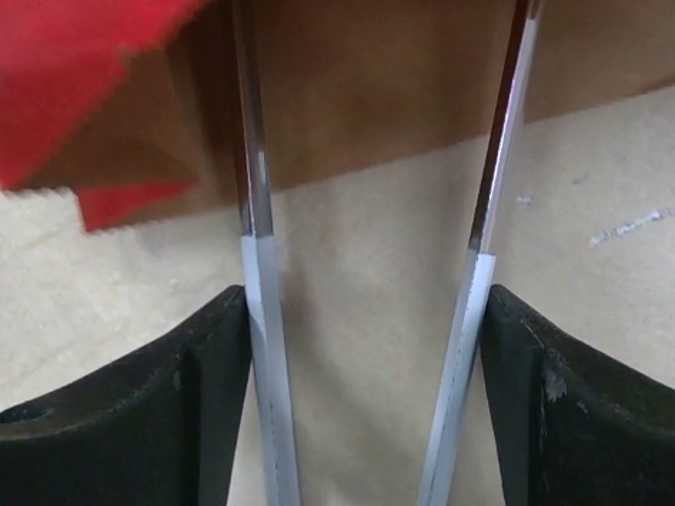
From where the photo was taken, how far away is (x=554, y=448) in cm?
8.8

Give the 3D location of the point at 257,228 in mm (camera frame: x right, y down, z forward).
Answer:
(-20, -6, 157)

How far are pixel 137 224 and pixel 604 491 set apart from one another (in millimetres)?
132

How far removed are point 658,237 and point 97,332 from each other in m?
0.145

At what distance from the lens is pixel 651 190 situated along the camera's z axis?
0.143 m

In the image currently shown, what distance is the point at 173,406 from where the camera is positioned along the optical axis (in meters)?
0.090

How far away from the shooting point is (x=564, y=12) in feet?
0.480

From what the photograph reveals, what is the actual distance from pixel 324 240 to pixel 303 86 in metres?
0.040

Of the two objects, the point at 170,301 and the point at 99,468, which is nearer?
the point at 99,468

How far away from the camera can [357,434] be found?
157mm

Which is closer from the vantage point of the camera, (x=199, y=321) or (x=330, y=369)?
(x=199, y=321)

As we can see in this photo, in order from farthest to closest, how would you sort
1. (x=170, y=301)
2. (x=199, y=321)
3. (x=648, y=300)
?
(x=170, y=301) > (x=648, y=300) > (x=199, y=321)

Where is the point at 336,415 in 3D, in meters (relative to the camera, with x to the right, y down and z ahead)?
(0.000, 0.041, 0.158)

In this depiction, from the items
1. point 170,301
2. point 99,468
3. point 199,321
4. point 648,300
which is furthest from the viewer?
point 170,301

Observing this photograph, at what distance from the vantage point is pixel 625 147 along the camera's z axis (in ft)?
0.473

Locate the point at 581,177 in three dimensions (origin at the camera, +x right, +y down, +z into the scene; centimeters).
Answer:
(5.9, -1.8, 14.6)

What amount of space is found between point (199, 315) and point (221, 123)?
0.061 m

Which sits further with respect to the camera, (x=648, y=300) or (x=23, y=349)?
(x=23, y=349)

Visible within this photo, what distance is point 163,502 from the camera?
8.6cm

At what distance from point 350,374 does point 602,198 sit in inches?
2.99

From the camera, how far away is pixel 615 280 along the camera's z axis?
0.476 feet

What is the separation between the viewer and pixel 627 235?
0.144 m

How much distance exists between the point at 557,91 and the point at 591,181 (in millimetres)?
24
